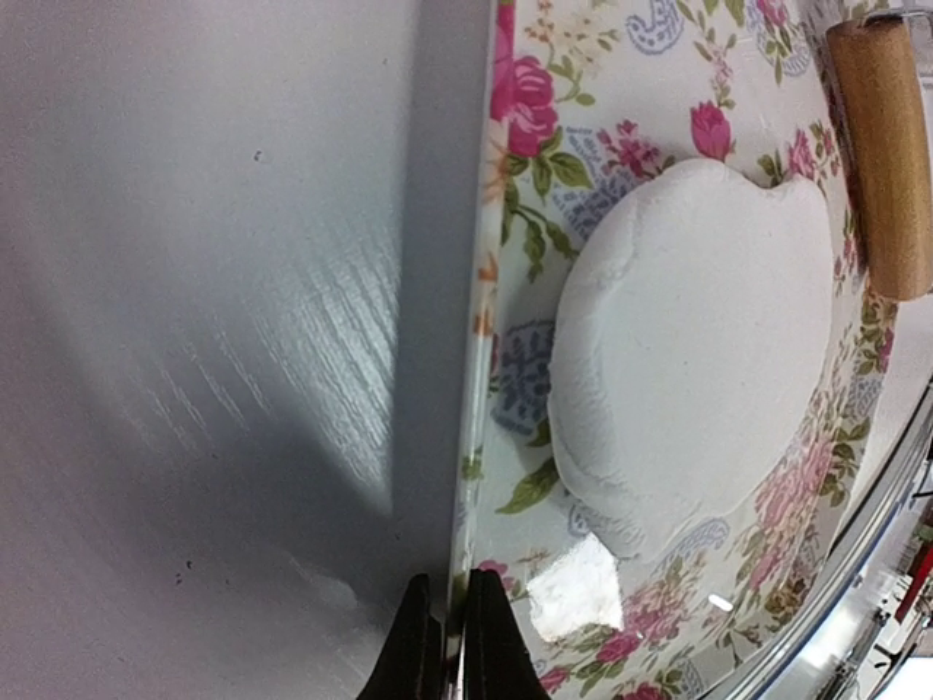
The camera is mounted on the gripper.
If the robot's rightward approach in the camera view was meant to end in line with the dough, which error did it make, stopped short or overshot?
Stopped short.
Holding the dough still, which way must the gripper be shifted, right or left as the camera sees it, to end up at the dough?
Right.
